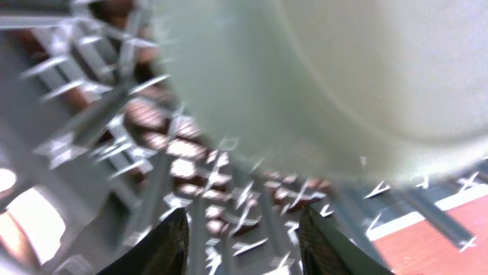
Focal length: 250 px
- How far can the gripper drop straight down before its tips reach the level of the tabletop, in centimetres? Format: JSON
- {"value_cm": 10.3}
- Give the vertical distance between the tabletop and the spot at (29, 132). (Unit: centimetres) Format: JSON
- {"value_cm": 3.1}
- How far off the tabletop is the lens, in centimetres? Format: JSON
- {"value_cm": 17.0}
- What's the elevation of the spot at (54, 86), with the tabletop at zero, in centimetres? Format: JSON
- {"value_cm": 0.0}
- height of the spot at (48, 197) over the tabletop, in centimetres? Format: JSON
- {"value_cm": 5.4}
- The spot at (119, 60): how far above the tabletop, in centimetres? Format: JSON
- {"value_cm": 0.0}
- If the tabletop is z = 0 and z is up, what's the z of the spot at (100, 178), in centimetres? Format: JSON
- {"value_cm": 1.7}
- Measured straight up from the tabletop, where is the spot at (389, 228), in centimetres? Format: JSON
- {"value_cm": 2.6}
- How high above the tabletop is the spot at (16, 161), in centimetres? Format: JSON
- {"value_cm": 5.0}
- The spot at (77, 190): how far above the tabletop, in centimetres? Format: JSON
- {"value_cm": 3.7}
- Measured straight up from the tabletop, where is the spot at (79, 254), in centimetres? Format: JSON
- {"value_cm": 6.8}
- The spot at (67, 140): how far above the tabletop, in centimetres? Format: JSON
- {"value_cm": 7.8}
